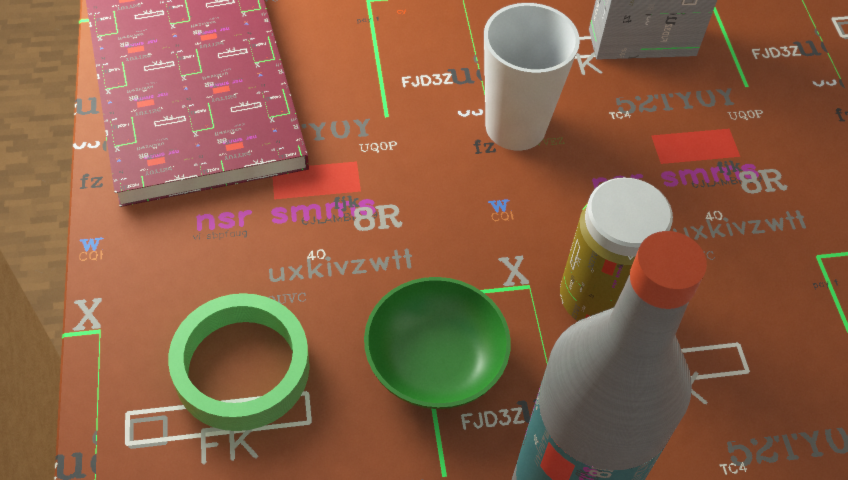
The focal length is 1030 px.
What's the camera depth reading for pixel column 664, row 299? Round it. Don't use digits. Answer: forty-five centimetres
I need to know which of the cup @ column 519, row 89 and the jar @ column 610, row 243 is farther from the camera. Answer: the cup
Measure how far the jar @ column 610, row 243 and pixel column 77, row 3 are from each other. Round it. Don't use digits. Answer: one hundred eighty-seven centimetres
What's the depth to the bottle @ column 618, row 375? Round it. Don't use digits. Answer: fifty centimetres
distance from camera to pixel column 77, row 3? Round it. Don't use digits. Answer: two hundred twenty-four centimetres
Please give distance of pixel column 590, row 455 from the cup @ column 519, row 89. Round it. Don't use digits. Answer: thirty-four centimetres
